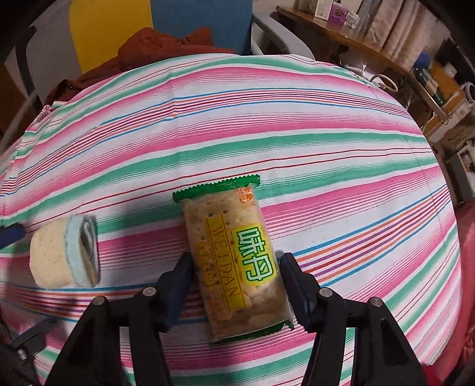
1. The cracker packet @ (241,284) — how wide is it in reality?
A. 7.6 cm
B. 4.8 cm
B
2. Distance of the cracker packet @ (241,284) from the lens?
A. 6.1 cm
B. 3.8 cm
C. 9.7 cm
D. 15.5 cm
C
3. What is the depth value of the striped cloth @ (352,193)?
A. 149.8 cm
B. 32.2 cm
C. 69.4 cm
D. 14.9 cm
D
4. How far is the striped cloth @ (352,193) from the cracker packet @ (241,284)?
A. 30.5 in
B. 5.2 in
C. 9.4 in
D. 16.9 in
B
